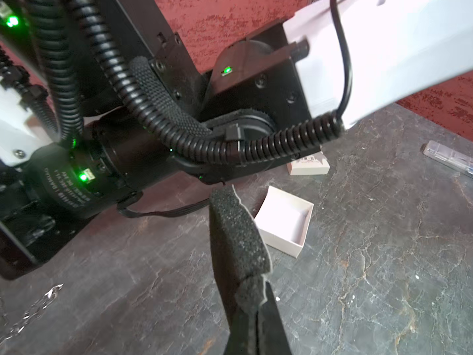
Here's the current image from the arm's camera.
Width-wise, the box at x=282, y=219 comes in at seventy-four millimetres.
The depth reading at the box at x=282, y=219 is three hundred twenty-nine millimetres.
